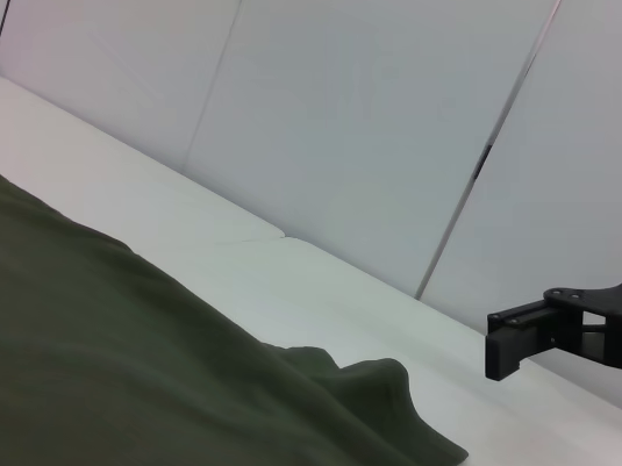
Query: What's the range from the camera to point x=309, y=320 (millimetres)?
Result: 657
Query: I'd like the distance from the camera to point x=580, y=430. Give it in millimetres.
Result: 659
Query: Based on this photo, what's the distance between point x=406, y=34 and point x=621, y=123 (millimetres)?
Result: 264
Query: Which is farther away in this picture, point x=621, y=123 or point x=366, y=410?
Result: point x=621, y=123
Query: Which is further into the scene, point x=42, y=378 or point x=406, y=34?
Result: point x=406, y=34
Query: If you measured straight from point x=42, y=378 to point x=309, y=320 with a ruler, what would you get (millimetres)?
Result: 303
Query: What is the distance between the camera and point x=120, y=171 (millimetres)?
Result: 889
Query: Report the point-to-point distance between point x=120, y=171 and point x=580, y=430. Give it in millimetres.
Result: 598
